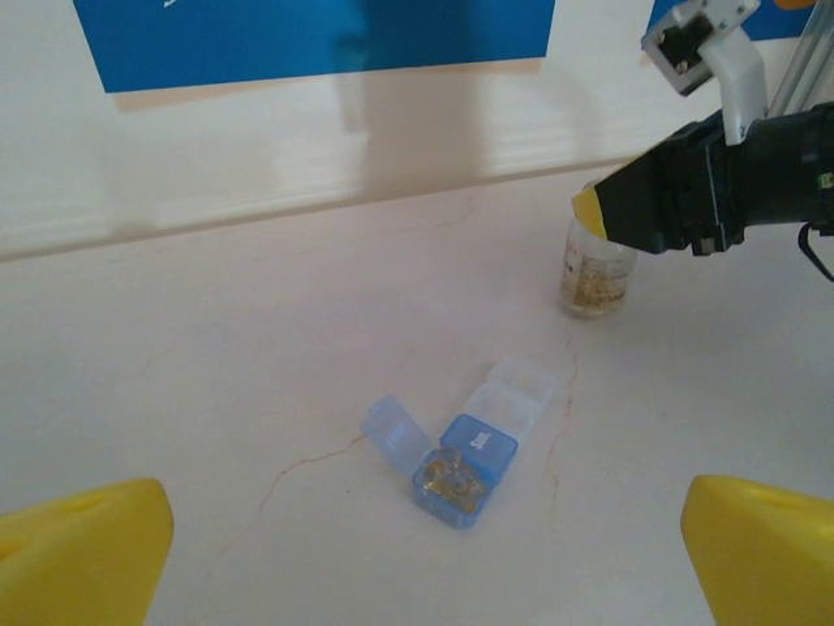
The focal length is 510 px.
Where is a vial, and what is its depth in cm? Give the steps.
Location: (597, 266)
Edges: (564, 263), (627, 282)
Span in the image = √((627 − 564)² + (282 − 263)²) = 66 px
True span ≈ 4.8 cm
Depth = focal length × true span ÷ span in the image = 510 × 4.8 ÷ 66 = 37.1 cm
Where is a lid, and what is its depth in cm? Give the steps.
Location: (388, 427)
Edges: (379, 451), (414, 420)
Span in the image = √((414 − 379)² + (451 − 420)²) = 47 px
True span ≈ 3.0 cm
Depth = focal length × true span ÷ span in the image = 510 × 3.0 ÷ 47 = 32.6 cm
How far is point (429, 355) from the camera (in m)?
0.372
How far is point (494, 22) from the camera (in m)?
0.494
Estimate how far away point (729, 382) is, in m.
0.358
